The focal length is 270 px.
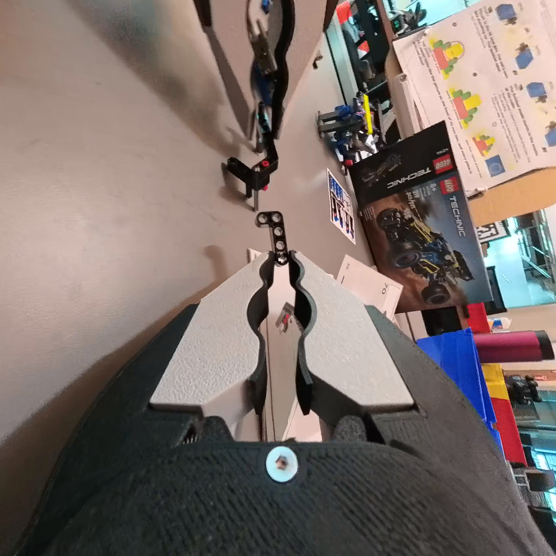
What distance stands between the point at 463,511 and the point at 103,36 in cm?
22.4

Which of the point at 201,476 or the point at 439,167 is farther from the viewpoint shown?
the point at 439,167

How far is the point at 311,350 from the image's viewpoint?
77 millimetres

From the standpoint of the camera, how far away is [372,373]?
70mm

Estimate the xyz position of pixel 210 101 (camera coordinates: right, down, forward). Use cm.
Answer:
(-4.9, -12.9, 19.6)

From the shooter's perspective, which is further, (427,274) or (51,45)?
(427,274)

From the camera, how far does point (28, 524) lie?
0.08m

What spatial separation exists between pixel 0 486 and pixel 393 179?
1.491 ft

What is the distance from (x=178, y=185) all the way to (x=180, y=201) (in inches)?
0.40

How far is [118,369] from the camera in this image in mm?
111

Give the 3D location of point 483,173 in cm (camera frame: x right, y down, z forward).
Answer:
(34.2, -17.5, 44.1)

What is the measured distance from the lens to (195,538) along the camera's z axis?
0.04 metres

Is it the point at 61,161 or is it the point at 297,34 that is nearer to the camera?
the point at 61,161

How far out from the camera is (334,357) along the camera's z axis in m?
0.07

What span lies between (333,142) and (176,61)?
0.29 m

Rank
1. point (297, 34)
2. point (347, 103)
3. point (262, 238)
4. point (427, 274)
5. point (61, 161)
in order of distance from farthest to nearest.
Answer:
point (347, 103), point (427, 274), point (262, 238), point (297, 34), point (61, 161)

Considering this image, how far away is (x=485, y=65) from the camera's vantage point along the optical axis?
42.8 cm

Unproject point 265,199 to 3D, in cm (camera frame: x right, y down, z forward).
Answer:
(-1.0, -6.7, 22.7)

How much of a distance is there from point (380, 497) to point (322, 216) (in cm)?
29.3

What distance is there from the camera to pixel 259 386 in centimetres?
7.4

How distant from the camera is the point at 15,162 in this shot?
100mm

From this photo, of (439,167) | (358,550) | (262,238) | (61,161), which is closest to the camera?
(358,550)

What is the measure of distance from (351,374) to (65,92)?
6.38 inches
